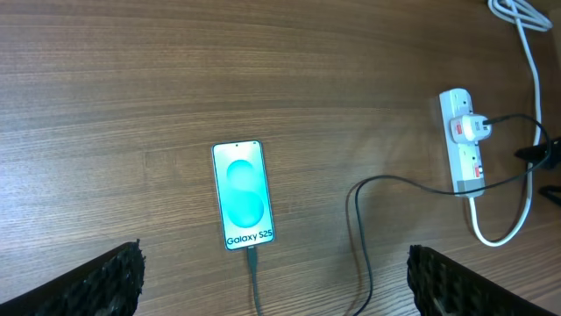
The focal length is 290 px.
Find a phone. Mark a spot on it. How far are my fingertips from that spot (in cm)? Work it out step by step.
Where the fingertips would meet: at (278, 259), depth ≈ 9.5 cm
Phone: at (240, 175), depth ≈ 39.8 cm
Ahead = object depth - fingertip depth = 39.8 - 9.5 = 30.3 cm
Right of the fingertips ≈ -5.6 cm
Down from the fingertips ≈ -1.0 cm
Distance = sqrt(ahead^2 + right^2 + down^2) = sqrt(30.3^2 + (-5.6)^2 + (-1.0)^2) = 30.8 cm
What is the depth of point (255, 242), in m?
0.394
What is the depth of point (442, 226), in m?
0.518
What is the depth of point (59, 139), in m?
0.339
